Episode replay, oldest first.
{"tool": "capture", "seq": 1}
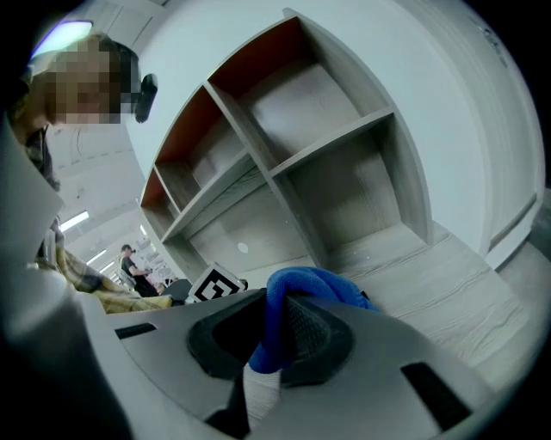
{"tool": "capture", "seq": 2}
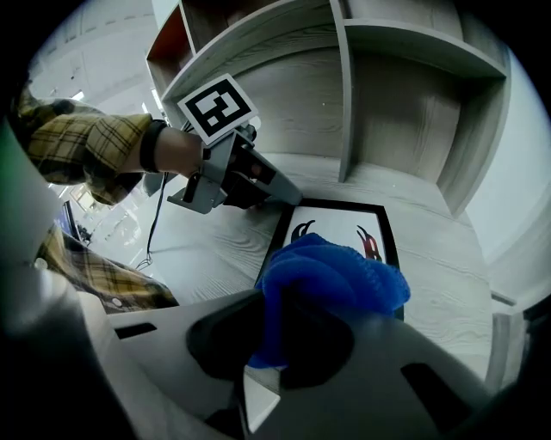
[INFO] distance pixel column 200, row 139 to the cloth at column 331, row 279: 189 mm
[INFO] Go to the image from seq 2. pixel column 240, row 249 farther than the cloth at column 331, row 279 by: 86 mm
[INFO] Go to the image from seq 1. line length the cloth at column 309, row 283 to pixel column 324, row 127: 347 mm
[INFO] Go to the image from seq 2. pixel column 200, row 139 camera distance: 118 mm
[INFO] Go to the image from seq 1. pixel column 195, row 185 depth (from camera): 436 mm
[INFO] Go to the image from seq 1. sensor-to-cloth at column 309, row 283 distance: 91 mm
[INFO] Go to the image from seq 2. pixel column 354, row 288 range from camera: 87 mm
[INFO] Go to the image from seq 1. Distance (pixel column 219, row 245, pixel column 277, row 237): 292 mm
